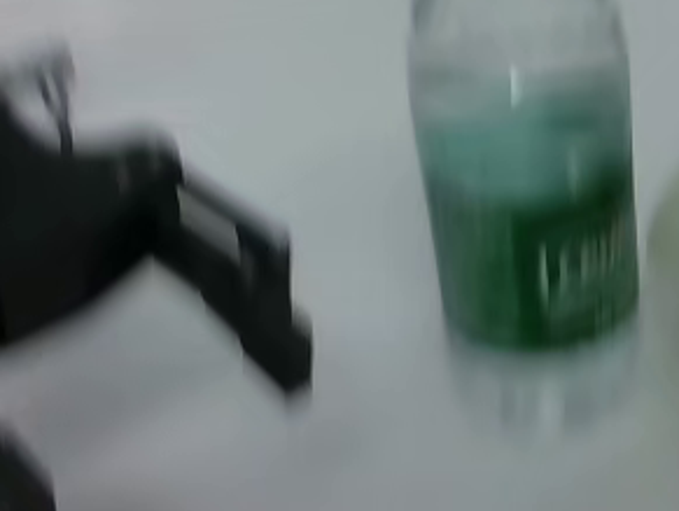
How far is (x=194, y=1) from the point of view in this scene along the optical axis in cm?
68.2

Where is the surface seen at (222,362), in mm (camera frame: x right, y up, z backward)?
(-37, -34, -463)

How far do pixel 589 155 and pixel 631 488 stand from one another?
96 millimetres

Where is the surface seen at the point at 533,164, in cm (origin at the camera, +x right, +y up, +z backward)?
(5.0, 2.3, -36.2)

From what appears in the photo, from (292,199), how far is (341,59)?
4.15 inches

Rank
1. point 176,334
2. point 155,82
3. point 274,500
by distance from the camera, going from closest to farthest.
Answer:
point 274,500, point 176,334, point 155,82

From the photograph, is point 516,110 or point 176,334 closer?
point 516,110

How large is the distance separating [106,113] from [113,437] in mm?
201

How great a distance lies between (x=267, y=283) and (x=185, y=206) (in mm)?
30

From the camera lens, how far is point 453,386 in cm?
43.7

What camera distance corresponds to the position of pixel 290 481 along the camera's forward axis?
16.36 inches

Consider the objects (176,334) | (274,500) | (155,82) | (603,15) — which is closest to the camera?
(603,15)

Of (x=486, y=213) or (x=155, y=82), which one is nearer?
(x=486, y=213)

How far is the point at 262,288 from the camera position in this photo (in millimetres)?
350

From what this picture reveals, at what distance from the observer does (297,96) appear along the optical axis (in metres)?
0.594

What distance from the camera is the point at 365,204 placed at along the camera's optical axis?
523mm

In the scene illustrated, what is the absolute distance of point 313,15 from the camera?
0.654 m

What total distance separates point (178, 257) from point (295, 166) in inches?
7.68

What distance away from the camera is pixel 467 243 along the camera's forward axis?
38.3cm

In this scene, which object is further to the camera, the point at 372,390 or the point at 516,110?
the point at 372,390

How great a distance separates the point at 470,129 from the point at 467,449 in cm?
10.3

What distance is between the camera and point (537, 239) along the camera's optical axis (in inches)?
14.70

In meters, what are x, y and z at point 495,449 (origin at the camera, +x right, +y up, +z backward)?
(0.045, -0.056, -0.412)
